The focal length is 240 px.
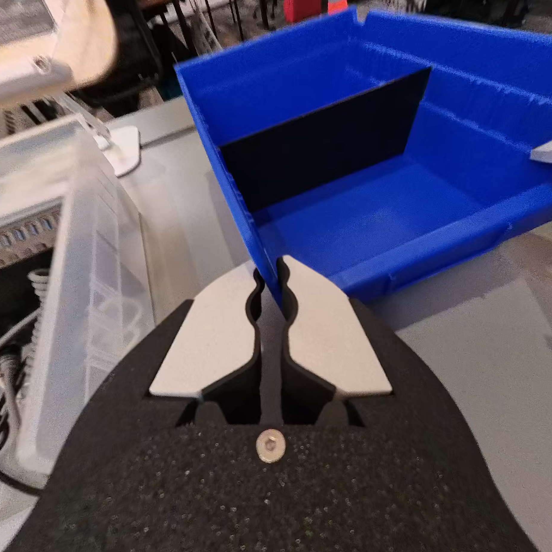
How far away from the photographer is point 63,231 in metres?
0.12

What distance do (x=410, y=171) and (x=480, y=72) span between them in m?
0.08

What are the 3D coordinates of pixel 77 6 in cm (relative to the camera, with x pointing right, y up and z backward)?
(-19.6, 26.6, -23.8)

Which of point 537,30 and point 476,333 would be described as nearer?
point 476,333

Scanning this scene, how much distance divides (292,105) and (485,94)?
0.20 metres

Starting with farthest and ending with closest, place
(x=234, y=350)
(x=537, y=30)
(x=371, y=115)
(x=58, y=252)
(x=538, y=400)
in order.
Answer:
1. (x=537, y=30)
2. (x=371, y=115)
3. (x=538, y=400)
4. (x=58, y=252)
5. (x=234, y=350)

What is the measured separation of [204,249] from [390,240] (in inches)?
6.80

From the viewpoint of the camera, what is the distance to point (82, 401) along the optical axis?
3.62 inches

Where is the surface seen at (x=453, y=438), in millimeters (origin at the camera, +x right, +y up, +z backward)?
(39, -36, -54)

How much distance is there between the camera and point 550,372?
140 mm

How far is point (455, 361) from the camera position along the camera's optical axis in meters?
0.15

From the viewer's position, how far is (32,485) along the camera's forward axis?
150mm

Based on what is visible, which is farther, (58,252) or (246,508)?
(58,252)

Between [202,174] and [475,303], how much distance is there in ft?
1.05

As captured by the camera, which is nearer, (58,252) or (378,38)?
(58,252)

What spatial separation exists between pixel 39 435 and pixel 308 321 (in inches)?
3.47

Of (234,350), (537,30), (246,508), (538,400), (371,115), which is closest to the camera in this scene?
(246,508)

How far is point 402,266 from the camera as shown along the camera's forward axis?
0.419ft

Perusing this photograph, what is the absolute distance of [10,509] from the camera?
0.14 m

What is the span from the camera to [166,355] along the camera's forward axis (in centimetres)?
7.2

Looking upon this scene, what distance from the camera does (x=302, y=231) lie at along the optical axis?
0.735ft

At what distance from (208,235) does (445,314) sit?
21.7 centimetres

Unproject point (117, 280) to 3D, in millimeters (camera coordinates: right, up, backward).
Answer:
(-107, -3, -162)
